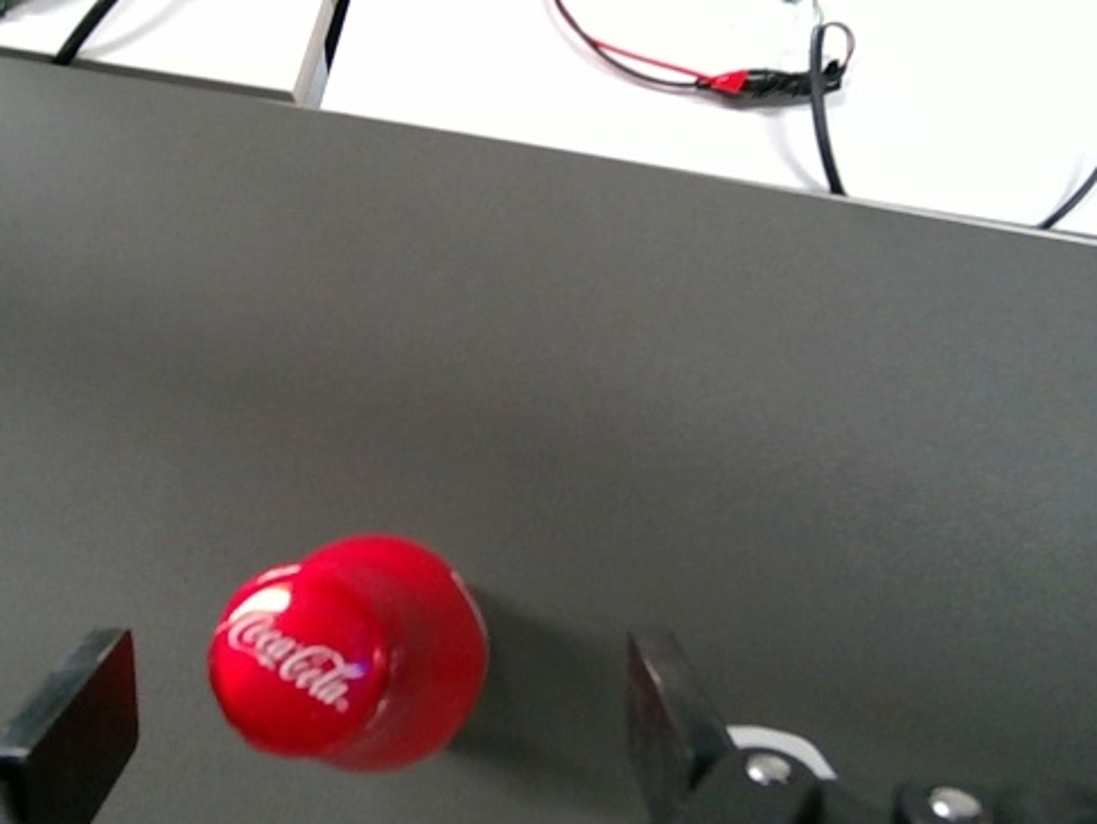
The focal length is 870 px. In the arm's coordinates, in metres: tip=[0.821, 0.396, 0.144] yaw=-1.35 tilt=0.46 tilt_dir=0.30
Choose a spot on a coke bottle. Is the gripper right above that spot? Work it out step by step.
Coke bottle: at (350, 653)
Spot straight below the gripper: (371, 647)
Offset right in the image ≈ 0.000 m
Offset up in the image ≈ -0.001 m
Image right, in the arm's axes = (cos(yaw), sin(yaw)) = (cos(-1.35), sin(-1.35)) = (0.219, -0.976)
Image up, in the arm's axes = (-sin(yaw), cos(yaw)) = (0.976, 0.219)
Move = offset right × image right + offset up × image up = 0.000 × (0.219, -0.976) + (-0.001) × (0.976, 0.219) = (-0.001, 0.000) m
Target = tip + move = (0.821, 0.396) + (-0.001, 0.000) = (0.820, 0.396) m
Length of the move = √((-0.001)² + 0.000²) = 0.001 m
Lined up (within 0.02 m)? 0.001 < 0.02, so yes
